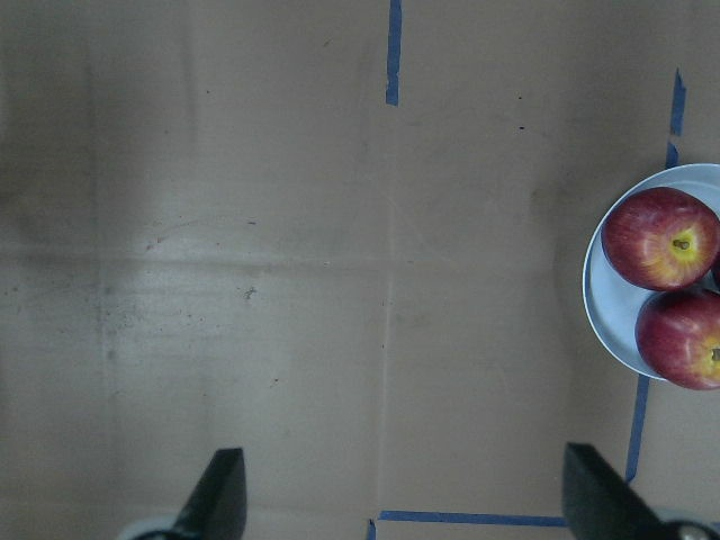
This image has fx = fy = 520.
Input: To look directly at the apple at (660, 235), should a person sharing the camera's viewpoint turn right or left?
Output: right
Input: Which direction, right or left, do you sweep the apple to get it farther from the gripper, as the camera sees it?
Output: right
